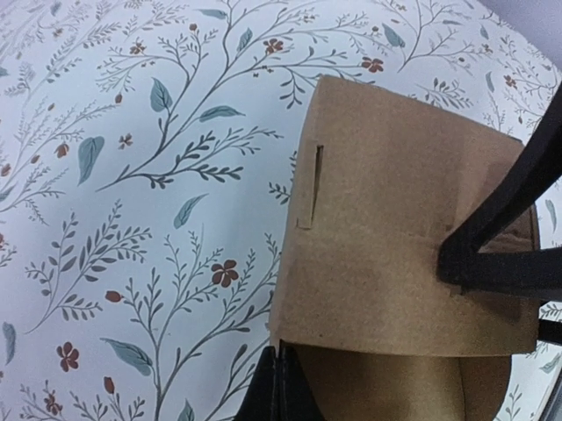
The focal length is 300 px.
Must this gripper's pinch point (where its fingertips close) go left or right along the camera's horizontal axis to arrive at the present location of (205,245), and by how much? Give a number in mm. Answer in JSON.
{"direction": "left", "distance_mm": 38}

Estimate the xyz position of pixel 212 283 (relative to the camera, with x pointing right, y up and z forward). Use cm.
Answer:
(-3.3, -3.9, 14.4)

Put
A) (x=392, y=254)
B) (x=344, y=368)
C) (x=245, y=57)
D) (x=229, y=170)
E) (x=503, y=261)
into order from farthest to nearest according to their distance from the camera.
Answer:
(x=245, y=57), (x=229, y=170), (x=344, y=368), (x=392, y=254), (x=503, y=261)

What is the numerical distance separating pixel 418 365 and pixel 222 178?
0.14 meters

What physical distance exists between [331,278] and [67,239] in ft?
0.49

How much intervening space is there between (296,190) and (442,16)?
29.5cm

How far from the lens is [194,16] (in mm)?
208

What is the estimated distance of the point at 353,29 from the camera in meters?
0.21

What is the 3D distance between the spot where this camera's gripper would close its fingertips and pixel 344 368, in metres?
0.04

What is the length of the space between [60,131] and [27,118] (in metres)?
0.04

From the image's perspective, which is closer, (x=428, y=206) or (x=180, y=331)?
(x=428, y=206)

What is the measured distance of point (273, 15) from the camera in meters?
0.21

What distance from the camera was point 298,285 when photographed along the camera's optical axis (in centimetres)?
8.7

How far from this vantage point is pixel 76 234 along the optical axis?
0.478 feet

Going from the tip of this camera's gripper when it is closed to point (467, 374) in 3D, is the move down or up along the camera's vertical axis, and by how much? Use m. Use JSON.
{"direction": "down", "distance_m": 0.034}

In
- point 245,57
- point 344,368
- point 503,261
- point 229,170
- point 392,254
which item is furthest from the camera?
point 245,57

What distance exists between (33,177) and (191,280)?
13.3 centimetres

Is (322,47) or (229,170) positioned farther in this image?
(322,47)

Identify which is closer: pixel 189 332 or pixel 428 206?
pixel 428 206

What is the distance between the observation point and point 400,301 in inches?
3.42

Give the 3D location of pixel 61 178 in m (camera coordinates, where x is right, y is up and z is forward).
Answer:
(-0.138, 0.017, 0.156)

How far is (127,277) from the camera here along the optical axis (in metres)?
0.14

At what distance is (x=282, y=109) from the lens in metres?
0.18

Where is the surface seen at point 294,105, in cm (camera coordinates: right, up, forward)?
(1.0, 6.3, 18.2)

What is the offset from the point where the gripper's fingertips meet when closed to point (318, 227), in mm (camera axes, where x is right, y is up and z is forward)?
(12, 46, 0)

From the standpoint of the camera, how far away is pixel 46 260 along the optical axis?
0.14 metres

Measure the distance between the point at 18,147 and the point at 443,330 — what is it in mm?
271
